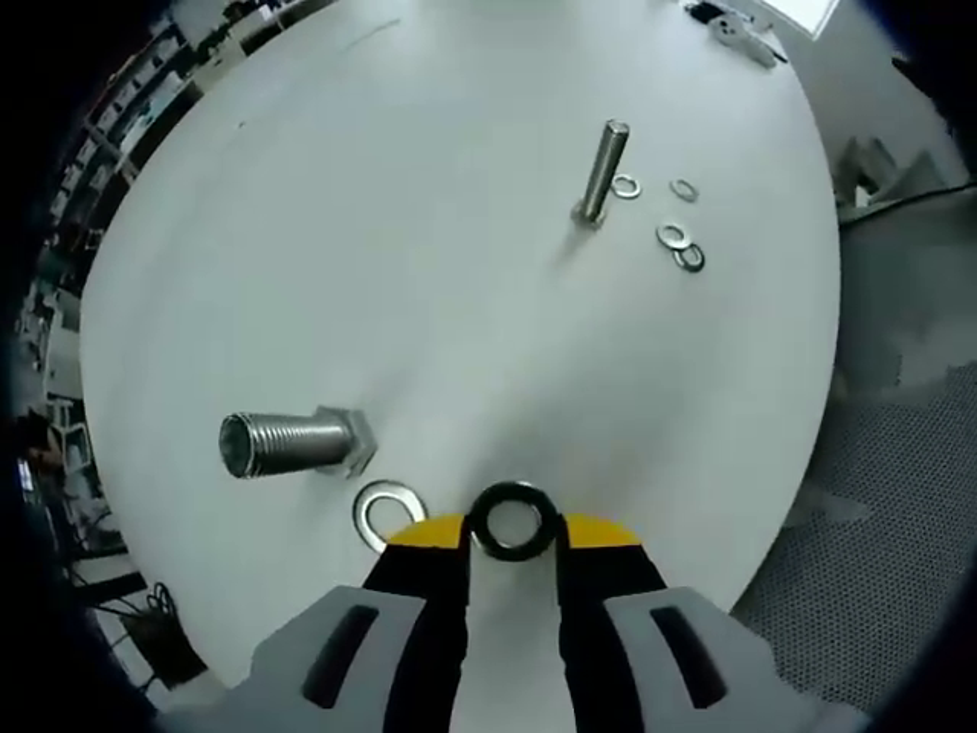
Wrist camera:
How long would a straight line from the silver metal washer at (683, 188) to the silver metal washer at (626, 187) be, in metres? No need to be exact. 0.04
